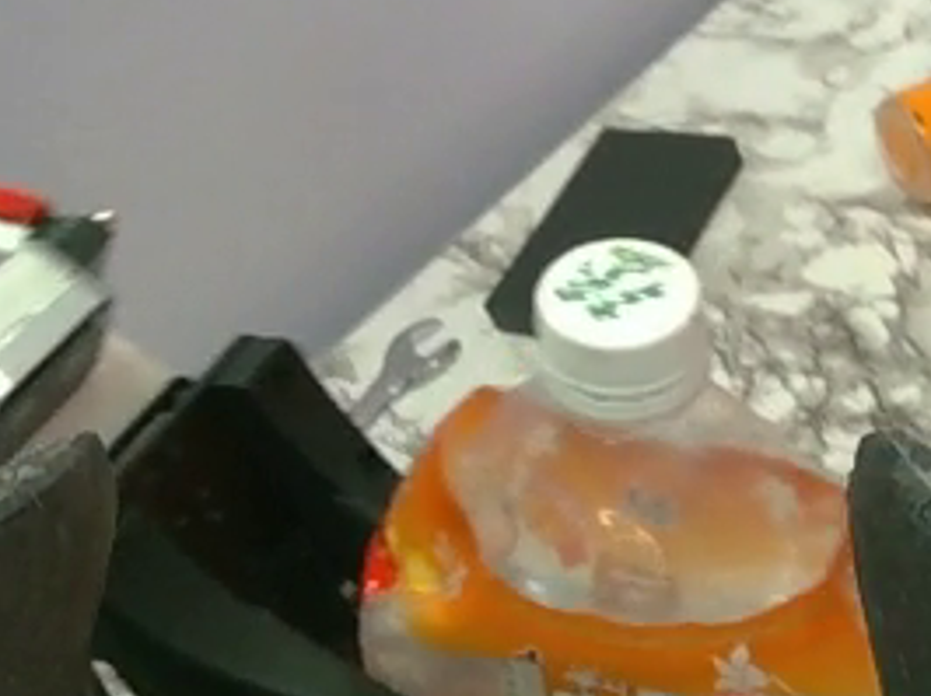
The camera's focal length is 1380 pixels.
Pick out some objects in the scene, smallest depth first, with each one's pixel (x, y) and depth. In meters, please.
black smartphone: [659, 187]; 0.845 m
metal wrench: [414, 358]; 0.862 m

